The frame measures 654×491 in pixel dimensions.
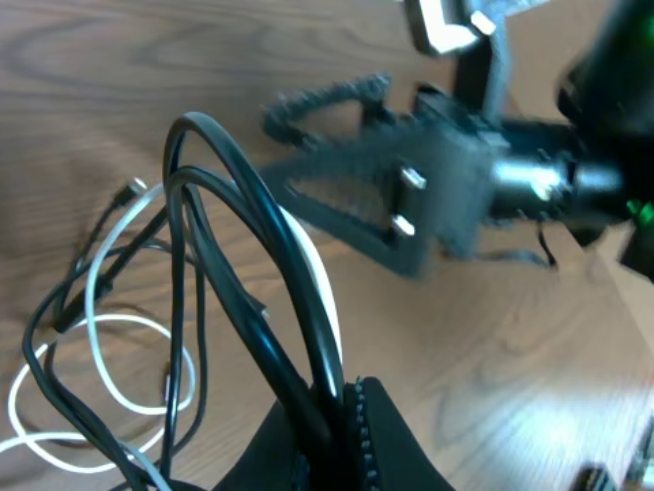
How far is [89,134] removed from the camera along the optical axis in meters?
0.36

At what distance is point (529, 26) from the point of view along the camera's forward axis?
2.586ft

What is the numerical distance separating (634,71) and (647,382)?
770 mm

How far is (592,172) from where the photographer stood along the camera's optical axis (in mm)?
219

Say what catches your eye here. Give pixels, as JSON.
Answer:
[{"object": "black cable", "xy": [266, 225]}, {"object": "white cable", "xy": [91, 278]}]

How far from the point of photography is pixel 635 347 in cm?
77.4

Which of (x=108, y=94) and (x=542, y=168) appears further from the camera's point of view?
(x=108, y=94)

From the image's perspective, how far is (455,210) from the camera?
175mm

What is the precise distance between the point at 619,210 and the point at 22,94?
1.356 ft

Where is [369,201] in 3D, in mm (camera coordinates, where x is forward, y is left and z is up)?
(182, -18, 18)

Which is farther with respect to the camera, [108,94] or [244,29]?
[244,29]

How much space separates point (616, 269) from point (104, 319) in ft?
2.80

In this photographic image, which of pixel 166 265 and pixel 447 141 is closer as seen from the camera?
pixel 447 141

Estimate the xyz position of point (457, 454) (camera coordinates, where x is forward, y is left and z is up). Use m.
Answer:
(0.456, -0.136, -0.218)

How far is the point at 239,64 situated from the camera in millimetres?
476

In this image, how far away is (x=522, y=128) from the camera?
0.22m

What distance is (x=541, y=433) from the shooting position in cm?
54.5

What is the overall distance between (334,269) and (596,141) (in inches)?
10.87
